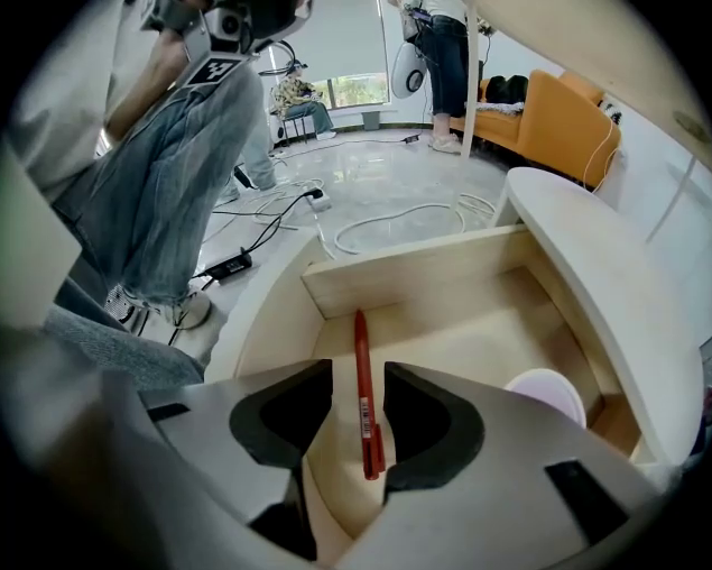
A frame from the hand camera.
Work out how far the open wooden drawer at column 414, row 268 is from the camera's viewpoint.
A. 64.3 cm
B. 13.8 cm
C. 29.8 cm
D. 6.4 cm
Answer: B
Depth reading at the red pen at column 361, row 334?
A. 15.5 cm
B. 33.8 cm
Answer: A
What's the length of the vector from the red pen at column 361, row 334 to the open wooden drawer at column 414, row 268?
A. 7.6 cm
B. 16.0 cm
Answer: A
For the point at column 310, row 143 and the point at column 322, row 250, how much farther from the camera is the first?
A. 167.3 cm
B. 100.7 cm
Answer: A
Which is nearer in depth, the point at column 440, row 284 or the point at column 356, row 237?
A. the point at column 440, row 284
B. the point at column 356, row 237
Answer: A
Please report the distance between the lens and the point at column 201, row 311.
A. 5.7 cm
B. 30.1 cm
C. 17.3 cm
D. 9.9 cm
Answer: B
